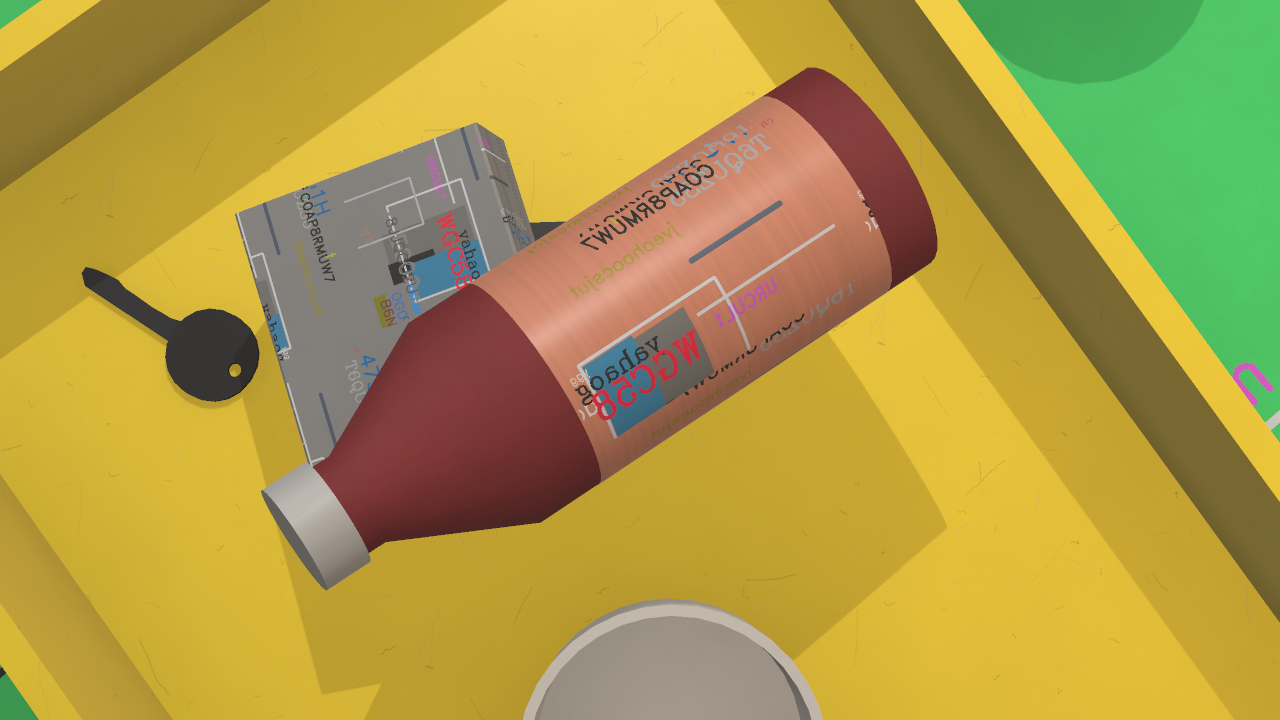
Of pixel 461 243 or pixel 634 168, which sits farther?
pixel 634 168

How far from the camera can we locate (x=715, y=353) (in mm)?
754

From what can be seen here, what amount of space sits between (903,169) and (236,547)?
24.6cm

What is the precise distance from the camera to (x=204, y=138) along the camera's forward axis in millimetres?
893

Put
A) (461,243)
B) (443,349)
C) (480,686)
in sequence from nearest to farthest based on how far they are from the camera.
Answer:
(443,349), (461,243), (480,686)

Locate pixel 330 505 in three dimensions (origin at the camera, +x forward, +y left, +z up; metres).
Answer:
(0.740, 0.076, -0.036)

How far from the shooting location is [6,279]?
2.923ft

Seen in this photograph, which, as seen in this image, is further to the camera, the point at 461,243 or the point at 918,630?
the point at 918,630

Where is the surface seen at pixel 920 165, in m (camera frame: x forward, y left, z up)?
(0.893, -0.084, 0.058)

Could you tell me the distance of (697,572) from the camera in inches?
34.88

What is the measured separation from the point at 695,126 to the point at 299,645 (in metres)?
0.193

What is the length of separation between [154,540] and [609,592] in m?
0.135

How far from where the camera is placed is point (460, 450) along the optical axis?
738 millimetres

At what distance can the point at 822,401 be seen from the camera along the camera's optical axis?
88.9cm

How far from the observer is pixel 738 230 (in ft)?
2.468

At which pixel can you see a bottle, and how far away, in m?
[618, 328], 0.743 m

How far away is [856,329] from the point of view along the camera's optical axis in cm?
89.0

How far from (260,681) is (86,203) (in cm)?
15.1
